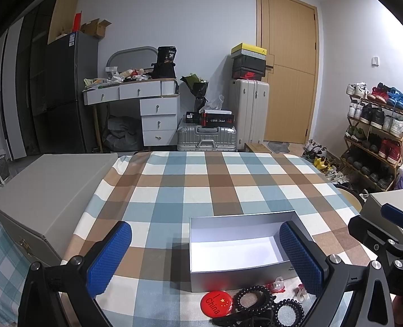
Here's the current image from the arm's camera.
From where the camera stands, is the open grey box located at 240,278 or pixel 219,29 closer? the open grey box located at 240,278
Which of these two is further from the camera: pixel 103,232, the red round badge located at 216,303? pixel 103,232
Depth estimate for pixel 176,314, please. 0.159m
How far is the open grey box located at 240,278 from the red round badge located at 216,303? 0.048m
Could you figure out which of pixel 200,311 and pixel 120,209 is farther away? pixel 120,209
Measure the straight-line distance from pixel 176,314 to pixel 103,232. 0.207m
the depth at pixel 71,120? 1.384m
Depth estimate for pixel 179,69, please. 1.701m
